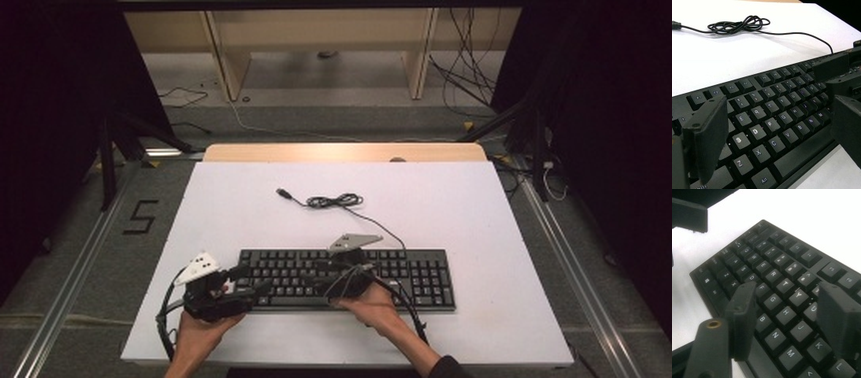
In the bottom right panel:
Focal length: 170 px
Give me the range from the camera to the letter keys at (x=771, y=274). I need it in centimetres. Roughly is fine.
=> 18 cm.
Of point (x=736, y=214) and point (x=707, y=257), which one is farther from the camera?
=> Point (x=736, y=214).
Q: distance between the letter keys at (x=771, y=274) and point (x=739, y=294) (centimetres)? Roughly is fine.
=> 9 cm.
